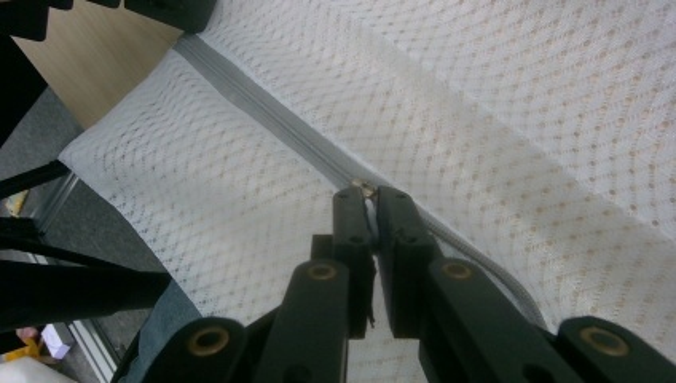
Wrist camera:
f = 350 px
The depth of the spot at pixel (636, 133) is 5 inches.
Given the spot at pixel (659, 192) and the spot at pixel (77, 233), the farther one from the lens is the spot at pixel (77, 233).
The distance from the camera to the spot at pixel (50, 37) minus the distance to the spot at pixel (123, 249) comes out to -32 inches.
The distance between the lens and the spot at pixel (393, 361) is 5 inches.
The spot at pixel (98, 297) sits 14 inches from the camera.
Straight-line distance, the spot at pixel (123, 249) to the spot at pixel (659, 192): 48 inches.
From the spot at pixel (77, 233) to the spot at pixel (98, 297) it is 39 inches.
